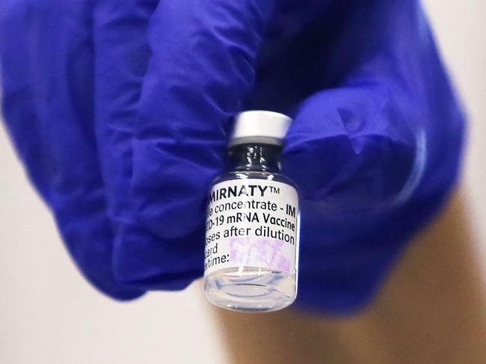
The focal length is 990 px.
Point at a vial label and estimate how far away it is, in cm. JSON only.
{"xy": [252, 226], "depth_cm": 17.8}
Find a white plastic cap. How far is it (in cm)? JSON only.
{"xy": [259, 128], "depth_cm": 18.7}
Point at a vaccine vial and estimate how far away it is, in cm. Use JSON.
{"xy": [253, 221], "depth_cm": 17.9}
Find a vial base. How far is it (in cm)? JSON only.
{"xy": [250, 289], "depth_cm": 18.5}
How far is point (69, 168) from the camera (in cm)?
21.9
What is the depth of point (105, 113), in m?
0.21
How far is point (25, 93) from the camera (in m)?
0.23
